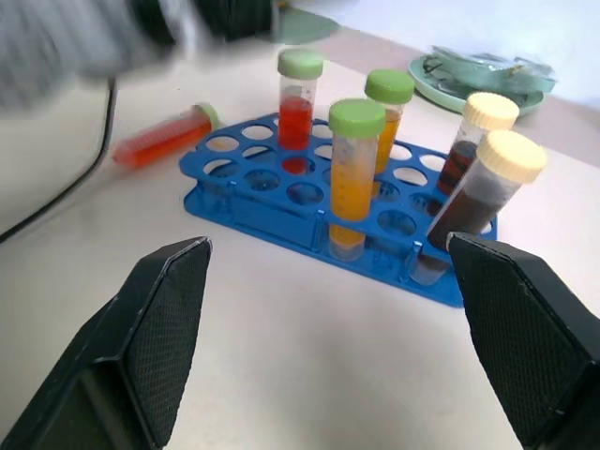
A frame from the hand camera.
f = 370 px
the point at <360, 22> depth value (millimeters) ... 695
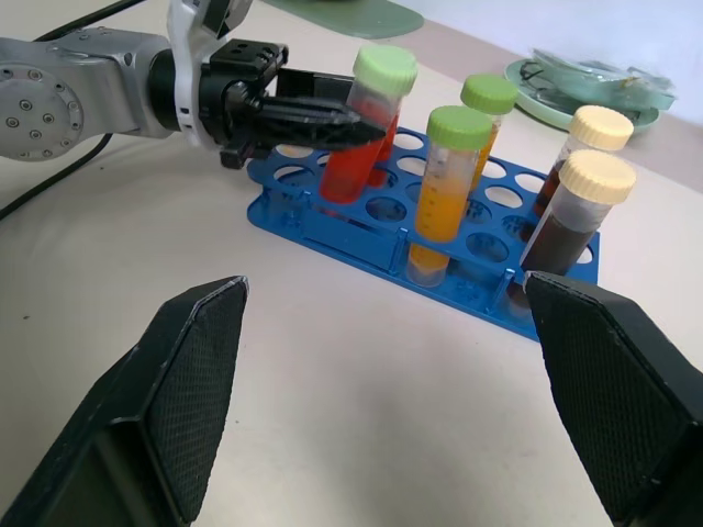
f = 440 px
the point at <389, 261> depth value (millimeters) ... 285
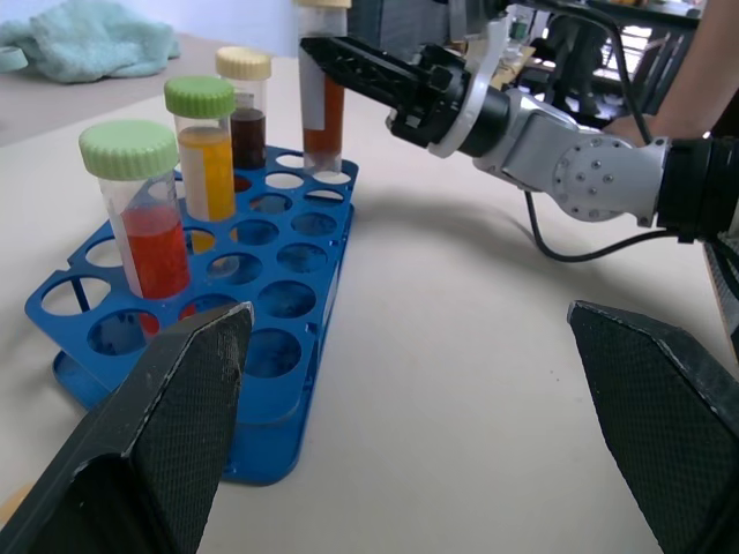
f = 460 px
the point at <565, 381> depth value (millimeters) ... 251
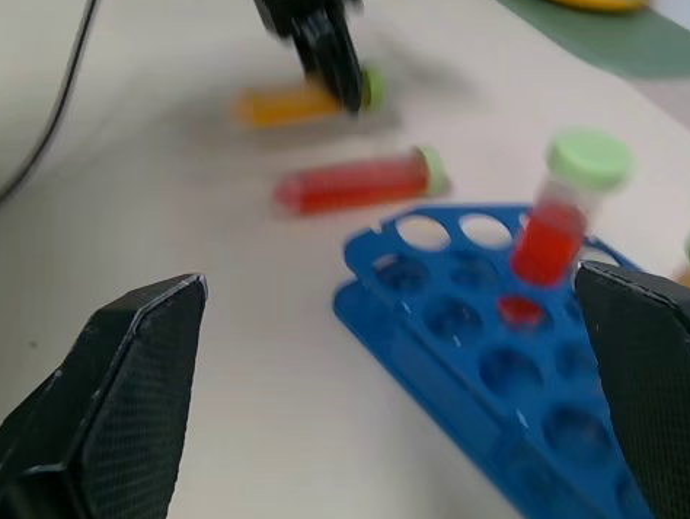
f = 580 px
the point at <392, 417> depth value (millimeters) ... 270
